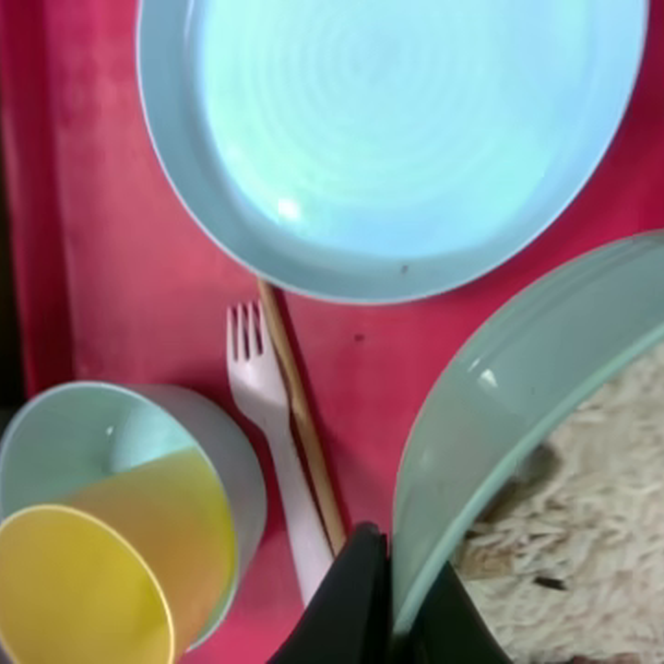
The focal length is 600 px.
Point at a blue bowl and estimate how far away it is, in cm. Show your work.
Position in the image: (382, 131)
Edge pixels: (157, 151), (604, 151)
Apparent size = 604 - 157 = 447 px
Actual size ≈ 16.9 cm
Depth = focal length * actual size / apparent size = 600 * 16.9 / 447 = 22.7 cm
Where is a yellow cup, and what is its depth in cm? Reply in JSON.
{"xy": [107, 561], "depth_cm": 22.9}
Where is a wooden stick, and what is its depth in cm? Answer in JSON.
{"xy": [299, 406], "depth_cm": 25.5}
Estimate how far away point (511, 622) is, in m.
0.126
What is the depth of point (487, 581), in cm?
12.6
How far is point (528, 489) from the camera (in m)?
0.128
